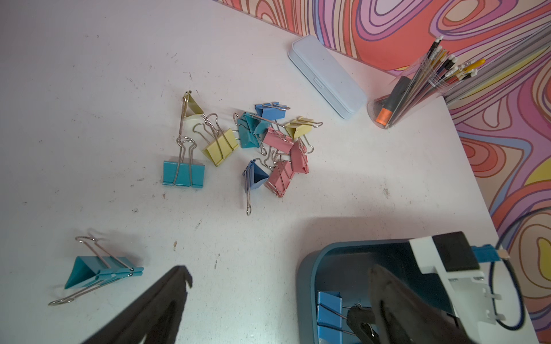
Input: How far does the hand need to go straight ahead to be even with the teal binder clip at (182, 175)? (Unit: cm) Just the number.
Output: 16.9
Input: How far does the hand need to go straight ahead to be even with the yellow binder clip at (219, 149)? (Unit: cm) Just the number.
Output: 21.1
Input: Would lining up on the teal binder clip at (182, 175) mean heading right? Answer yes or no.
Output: no
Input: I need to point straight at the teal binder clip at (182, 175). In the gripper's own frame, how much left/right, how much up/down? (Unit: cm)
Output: left 12.8, then down 3.7
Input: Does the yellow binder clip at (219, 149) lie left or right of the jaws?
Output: left
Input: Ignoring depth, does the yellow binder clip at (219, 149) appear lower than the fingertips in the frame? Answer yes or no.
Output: no
